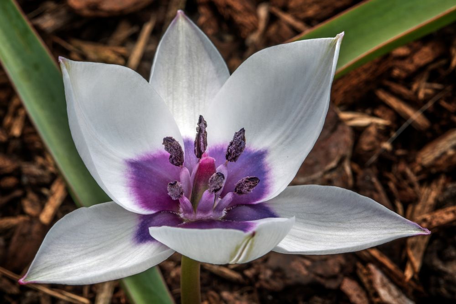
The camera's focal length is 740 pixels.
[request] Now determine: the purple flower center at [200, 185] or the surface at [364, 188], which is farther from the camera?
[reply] the surface at [364, 188]
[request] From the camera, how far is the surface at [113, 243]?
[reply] around 11.9 centimetres
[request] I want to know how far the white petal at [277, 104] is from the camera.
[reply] around 13.1 centimetres
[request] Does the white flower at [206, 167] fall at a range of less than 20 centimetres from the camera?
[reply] yes
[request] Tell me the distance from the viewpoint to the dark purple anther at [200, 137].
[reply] around 12.8 centimetres
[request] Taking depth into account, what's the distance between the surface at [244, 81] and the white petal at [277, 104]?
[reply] around 0.7 centimetres
